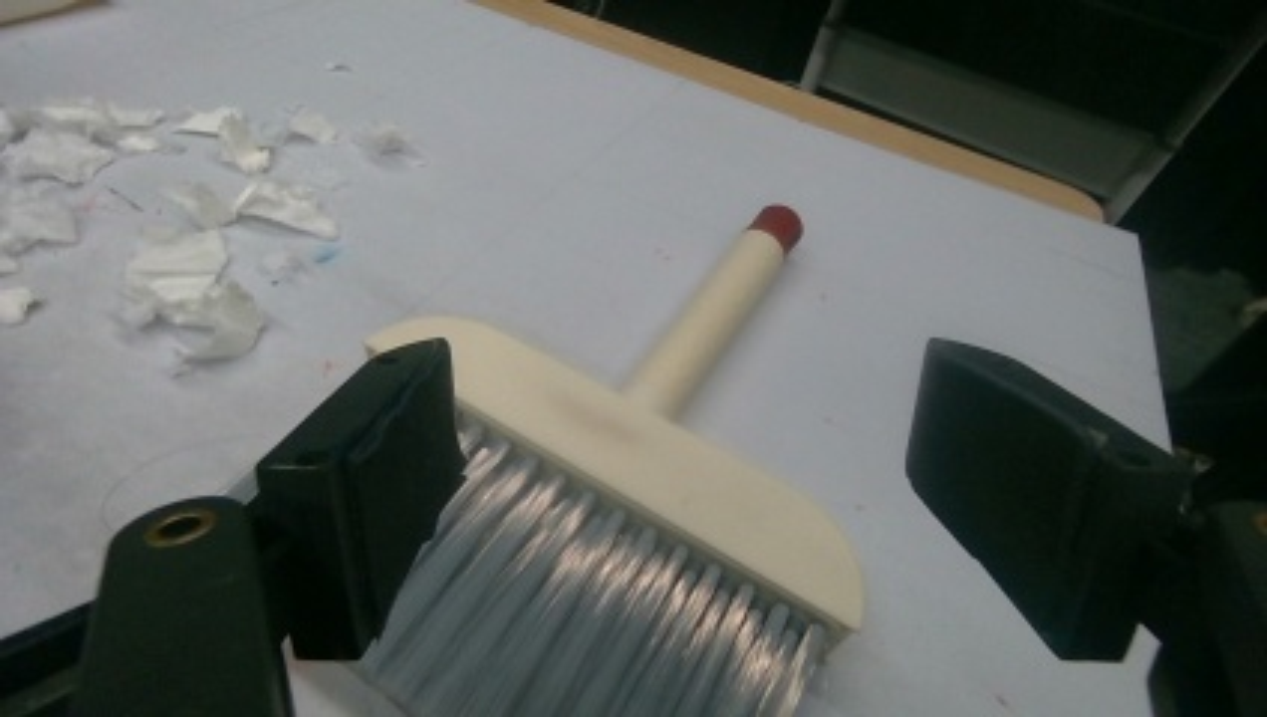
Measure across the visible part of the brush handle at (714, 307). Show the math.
Physical size ≈ 2.1 cm
Edges: (696, 294), (739, 326)
Size in the image = √((739 − 696)² + (326 − 294)²) = 54 px
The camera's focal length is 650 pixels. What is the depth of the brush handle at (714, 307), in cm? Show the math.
Distance = focal length × physical size ÷ size in the image = 650 × 2.1 ÷ 54 = 25.3 cm
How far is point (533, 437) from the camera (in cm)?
19.5
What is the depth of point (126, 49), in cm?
33.8
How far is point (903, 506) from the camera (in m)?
0.214
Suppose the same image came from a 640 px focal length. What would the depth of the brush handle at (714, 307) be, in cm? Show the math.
Distance = focal length × physical size ÷ size in the image = 640 × 2.1 ÷ 54 = 24.9 cm
